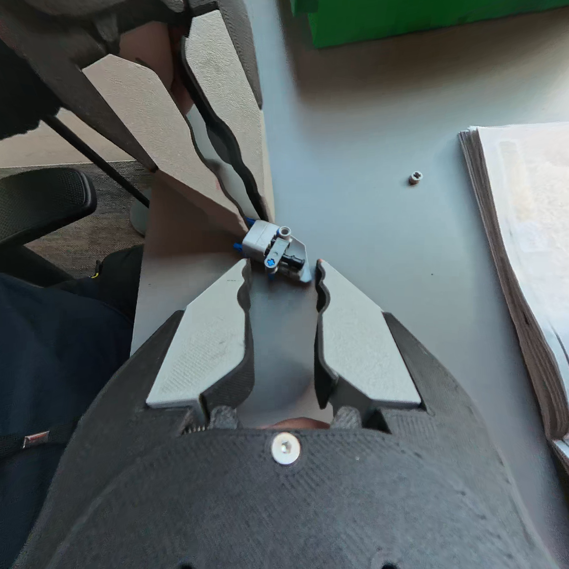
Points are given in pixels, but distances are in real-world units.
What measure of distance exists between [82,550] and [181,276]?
13.5cm

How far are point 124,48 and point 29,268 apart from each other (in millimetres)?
405

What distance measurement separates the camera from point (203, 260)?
0.528ft

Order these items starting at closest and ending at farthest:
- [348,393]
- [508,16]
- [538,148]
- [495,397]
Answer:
[348,393], [495,397], [538,148], [508,16]

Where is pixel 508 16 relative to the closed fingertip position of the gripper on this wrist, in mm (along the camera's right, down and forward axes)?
(182, -203, 41)

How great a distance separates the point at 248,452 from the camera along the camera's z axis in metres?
0.049

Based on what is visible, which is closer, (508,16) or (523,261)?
(523,261)

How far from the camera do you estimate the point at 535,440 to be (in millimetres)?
128

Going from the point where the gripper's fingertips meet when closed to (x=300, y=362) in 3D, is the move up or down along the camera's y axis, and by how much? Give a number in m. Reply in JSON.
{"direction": "down", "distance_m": 0.061}

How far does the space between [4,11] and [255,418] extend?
0.196 metres

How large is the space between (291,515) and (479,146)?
218 mm

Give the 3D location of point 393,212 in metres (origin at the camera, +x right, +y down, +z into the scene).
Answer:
(0.074, -0.049, 0.162)

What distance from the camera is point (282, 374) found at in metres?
0.142

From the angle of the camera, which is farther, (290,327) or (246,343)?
(290,327)

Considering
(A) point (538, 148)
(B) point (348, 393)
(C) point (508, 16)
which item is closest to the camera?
(B) point (348, 393)

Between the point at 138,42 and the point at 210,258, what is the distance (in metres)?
0.109

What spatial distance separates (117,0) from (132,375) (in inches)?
5.37

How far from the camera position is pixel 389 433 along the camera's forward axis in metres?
0.056

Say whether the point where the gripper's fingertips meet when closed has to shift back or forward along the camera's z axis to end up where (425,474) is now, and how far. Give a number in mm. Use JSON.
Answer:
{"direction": "back", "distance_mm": 107}

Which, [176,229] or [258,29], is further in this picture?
[258,29]

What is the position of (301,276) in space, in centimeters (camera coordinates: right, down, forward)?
(1.1, -0.5, 14.7)

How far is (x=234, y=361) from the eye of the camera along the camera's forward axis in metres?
0.073

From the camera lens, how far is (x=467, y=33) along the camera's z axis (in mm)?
192

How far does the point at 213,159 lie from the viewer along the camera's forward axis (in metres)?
0.179

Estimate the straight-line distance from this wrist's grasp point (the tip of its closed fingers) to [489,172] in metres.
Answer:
0.144

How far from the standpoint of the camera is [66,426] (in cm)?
19.3

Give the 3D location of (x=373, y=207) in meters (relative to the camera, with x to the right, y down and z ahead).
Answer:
(0.061, -0.052, 0.163)
